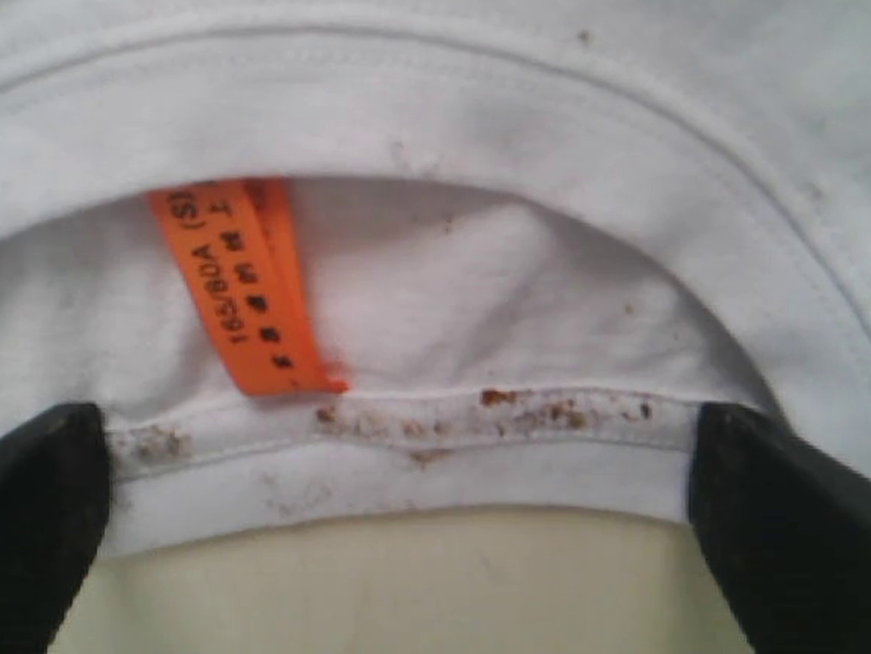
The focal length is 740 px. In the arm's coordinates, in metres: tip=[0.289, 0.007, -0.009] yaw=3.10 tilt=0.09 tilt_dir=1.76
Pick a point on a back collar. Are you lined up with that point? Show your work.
Back collar: pixel (413, 451)
Spot straight below the gripper: (405, 456)
Gap right in the image ~ 0.001 m
Gap up in the image ~ 0.003 m
Image right, in the arm's axes = (cos(yaw), sin(yaw)) = (cos(3.10), sin(3.10)) = (-0.999, 0.042)
Image up, in the arm's axes = (-sin(yaw), cos(yaw)) = (-0.042, -0.999)
Move = gap right * image right + gap up * image up = 0.001 * (-0.999, 0.042) + 0.003 * (-0.042, -0.999) = (-0.001, -0.003) m
Target = tip + move = (0.289, 0.007) + (-0.001, -0.003) = (0.288, 0.004) m
Length of the move = sqrt((-0.001)**2 + (-0.003)**2) = 0.003 m
Lined up (within 0.02 m)? 0.003 < 0.02, so yes
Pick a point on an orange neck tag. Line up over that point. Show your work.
Orange neck tag: pixel (254, 292)
Spot straight below the gripper: (405, 456)
Gap right in the image ~ -0.021 m
Gap up in the image ~ 0.032 m
Image right, in the arm's axes = (cos(yaw), sin(yaw)) = (cos(3.10), sin(3.10)) = (-0.999, 0.042)
Image up, in the arm's axes = (-sin(yaw), cos(yaw)) = (-0.042, -0.999)
Move = gap right * image right + gap up * image up = -0.021 * (-0.999, 0.042) + 0.032 * (-0.042, -0.999) = (0.020, -0.033) m
Target = tip + move = (0.289, 0.007) + (0.020, -0.033) = (0.309, -0.026) m
Length of the move = sqrt(0.020**2 + (-0.033)**2) = 0.039 m
Lined up before the move (within 0.02 m)? 0.039 >= 0.02, so no
